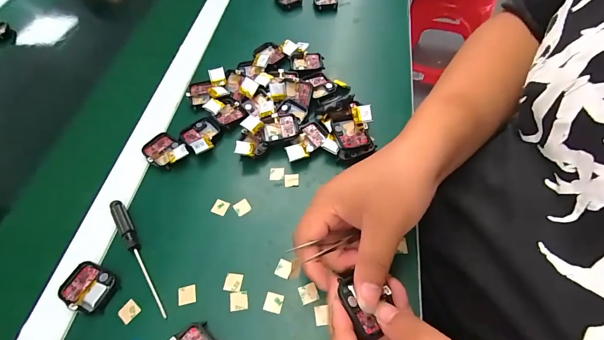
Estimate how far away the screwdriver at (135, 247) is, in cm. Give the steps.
Edges: (113, 200), (164, 318)
Physical size parallel to the image plane ≈ 12.2 cm
Apparent size = √((164 - 113)² + (318 - 200)²) = 129 px
Focal length ≈ 320 px
Distance = focal length · physical size / apparent size = 320 · 12.2 / 129 = 30.3 cm
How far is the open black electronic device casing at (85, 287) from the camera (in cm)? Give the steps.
Edges: (104, 267), (71, 310)
Physical size parallel to the image plane ≈ 4.9 cm
Apparent size = √((104 - 71)² + (310 - 267)²) = 54 px
Distance = focal length · physical size / apparent size = 320 · 4.9 / 54 = 29.0 cm
